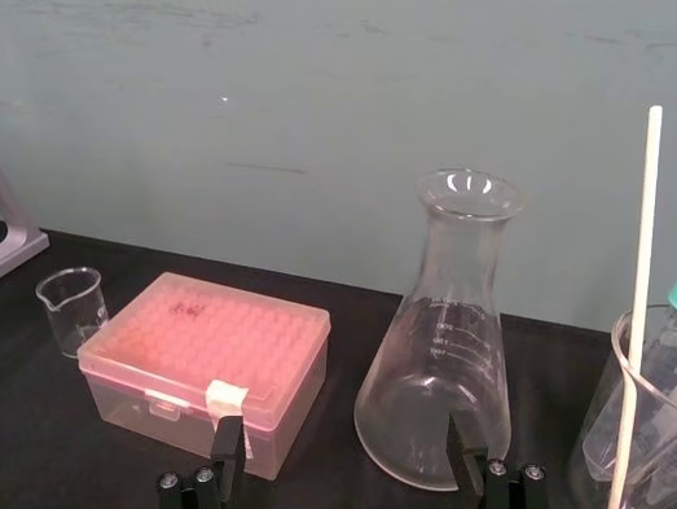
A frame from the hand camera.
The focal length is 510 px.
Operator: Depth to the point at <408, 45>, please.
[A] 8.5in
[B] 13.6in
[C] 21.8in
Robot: C
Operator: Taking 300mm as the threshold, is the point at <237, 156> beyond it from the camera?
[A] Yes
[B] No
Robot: A
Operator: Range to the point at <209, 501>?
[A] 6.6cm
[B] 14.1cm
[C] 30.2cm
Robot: B
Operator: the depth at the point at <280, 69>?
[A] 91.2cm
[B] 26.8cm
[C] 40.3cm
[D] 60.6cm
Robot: D
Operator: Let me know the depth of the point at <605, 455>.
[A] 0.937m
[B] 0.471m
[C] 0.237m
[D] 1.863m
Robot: C
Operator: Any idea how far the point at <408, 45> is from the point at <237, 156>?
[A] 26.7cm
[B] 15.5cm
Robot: A
